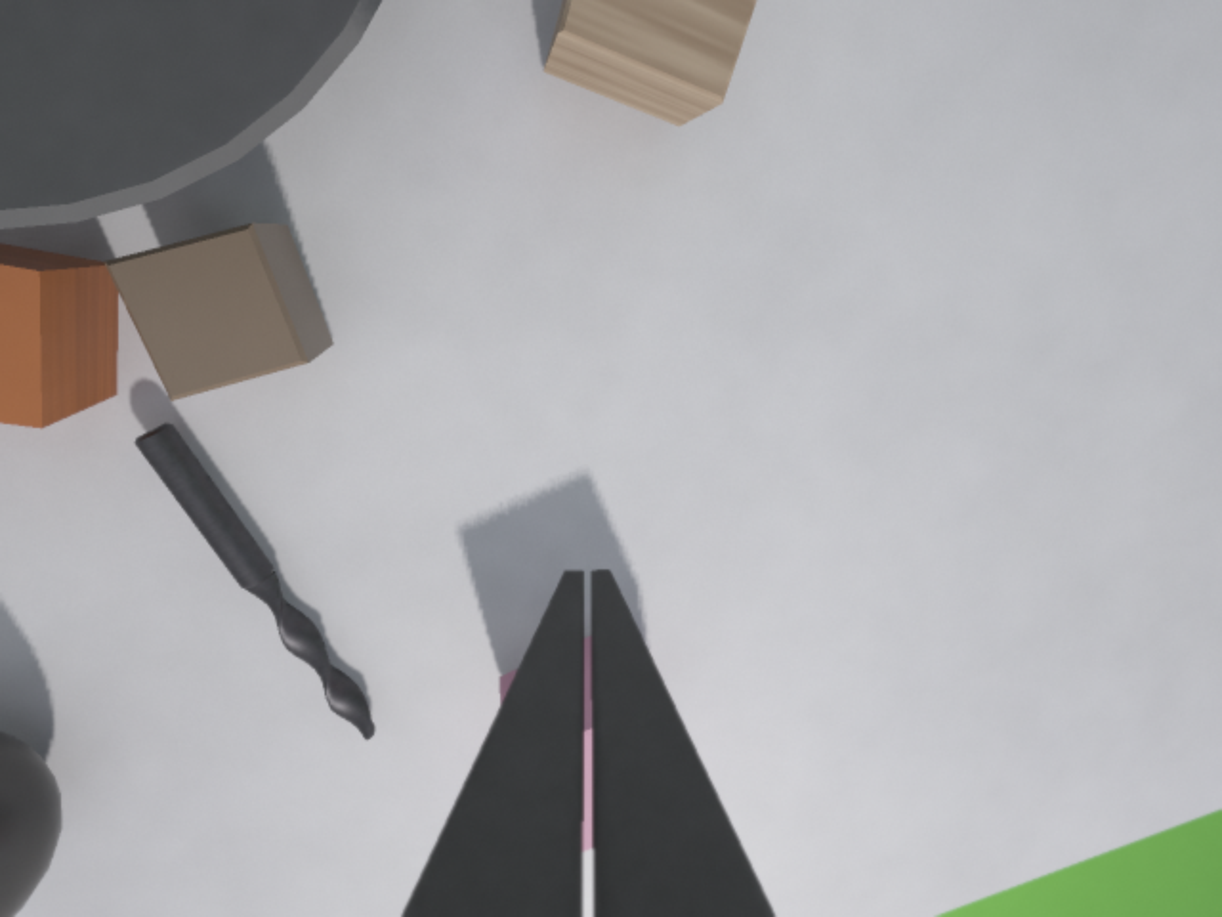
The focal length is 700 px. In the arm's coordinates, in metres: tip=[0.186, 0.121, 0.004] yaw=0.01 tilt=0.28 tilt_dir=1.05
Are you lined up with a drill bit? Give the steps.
Drill bit: pixel (249, 566)
Spot straight below the gripper: (538, 434)
Offset right in the image ≈ -0.076 m
Offset up in the image ≈ -0.030 m
Image right, in the arm's axes = (cos(yaw), sin(yaw)) = (cos(0.01), sin(0.01)) = (1.000, 0.010)
Image up, in the arm's axes = (-sin(yaw), cos(yaw)) = (-0.010, 1.000)
Move = offset right * image right + offset up * image up = -0.076 * (1.000, 0.010) + (-0.030) * (-0.010, 1.000) = (-0.076, -0.031) m
New position = tip + move = (0.186, 0.121) + (-0.076, -0.031) = (0.110, 0.090) m
Distance to move = sqrt((-0.076)^2 + (-0.031)^2) = 0.082 m
Lined up (within 0.02 m)? 0.082 >= 0.02, so no
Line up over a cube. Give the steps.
Cube: pixel (222, 308)
Spot straight below the gripper: (538, 434)
Offset right in the image ≈ -0.067 m
Offset up in the image ≈ 0.038 m
Image right, in the arm's axes = (cos(yaw), sin(yaw)) = (cos(0.01), sin(0.01)) = (1.000, 0.010)
Image up, in the arm's axes = (-sin(yaw), cos(yaw)) = (-0.010, 1.000)
Move = offset right * image right + offset up * image up = -0.067 * (1.000, 0.010) + 0.038 * (-0.010, 1.000) = (-0.067, 0.037) m
New position = tip + move = (0.186, 0.121) + (-0.067, 0.037) = (0.119, 0.158) m
Distance to move = sqrt((-0.067)^2 + 0.037^2) = 0.077 m
Already lined up (within 0.02 m)? 0.077 >= 0.02, so no
